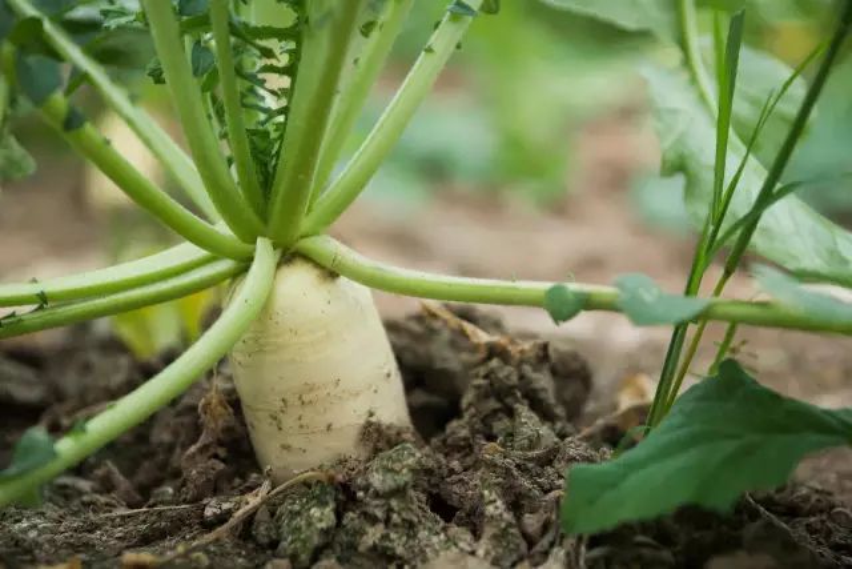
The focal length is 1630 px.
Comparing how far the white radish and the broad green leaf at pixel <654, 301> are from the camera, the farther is the white radish.
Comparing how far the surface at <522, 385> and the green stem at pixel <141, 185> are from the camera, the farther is the surface at <522, 385>.
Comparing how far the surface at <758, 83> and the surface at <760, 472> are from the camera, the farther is the surface at <758, 83>.
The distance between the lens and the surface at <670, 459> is 62.6 cm.
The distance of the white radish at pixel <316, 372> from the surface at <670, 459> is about 19.9 cm.
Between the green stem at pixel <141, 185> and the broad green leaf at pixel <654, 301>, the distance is 22.6 cm.
